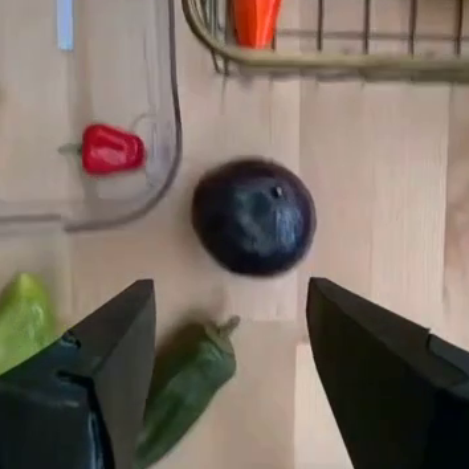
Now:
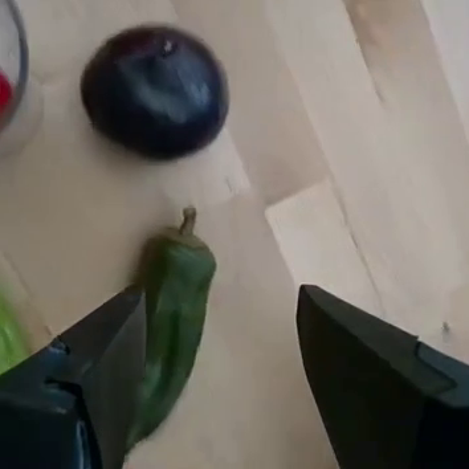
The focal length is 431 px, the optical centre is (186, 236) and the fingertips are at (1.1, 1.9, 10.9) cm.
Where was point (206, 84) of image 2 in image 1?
[294, 233]
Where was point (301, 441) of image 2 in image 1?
out of view
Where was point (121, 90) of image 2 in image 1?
[226, 209]
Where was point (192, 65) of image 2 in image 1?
[291, 214]
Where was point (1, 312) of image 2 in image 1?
[49, 326]
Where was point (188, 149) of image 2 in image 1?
[258, 273]
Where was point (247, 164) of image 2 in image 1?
[300, 303]
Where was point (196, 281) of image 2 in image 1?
[211, 379]
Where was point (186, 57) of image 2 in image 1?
[289, 206]
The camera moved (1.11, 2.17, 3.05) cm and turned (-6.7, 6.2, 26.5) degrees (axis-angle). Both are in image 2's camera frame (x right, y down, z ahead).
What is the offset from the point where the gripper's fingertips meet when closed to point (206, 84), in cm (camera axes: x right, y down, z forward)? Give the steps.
Same point in image 1: (294, 233)
Lens distortion: small
Corrected for the turn = (294, 233) rotated by (6.7, -6.2, -26.5) degrees = (224, 147)
Shift in y = 147 - 84 = 63 px
Pixels from centre = 147 - 236 = -89 px
Depth = (focal length * move down - pixels from centre * move ahead) / shift = (431 * 2.17 - (-89) * 3.05) / 63 = (935.27 - (-271.45)) / 63 = 1206.72 / 63 = 19.2 cm
Right of the camera = (x - centre x) * depth / focal length = (206 - 186) * 19.2 / 431 = 0.9 cm
Down from the camera = (y - centre y) * depth / focal length = (84 - 236) * 19.2 / 431 = -6.8 cm
Offset = (right, down, depth) - fingertips = (0.9, -6.8, 19.2) - (1.1, 1.9, 10.9) = (-0.2, -8.7, 8.3) cm
Between the fingers? no
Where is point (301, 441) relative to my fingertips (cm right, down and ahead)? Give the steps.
Same point in image 1: out of view, so can't triangulate
Depth by eye ≈ 27.5 cm
Right of the camera = (x - centre x) * depth / focal length = (301 - 186) * 27.5 / 431 = 7.3 cm
Down from the camera = (y - centre y) * depth / focal length = (441 - 236) * 27.5 / 431 = 13.1 cm
Offset = (right, down, depth) - fingertips = (7.3, 13.1, 27.5) - (1.1, 1.9, 10.9) = (6.2, 11.2, 16.6) cm
Between the fingers? no
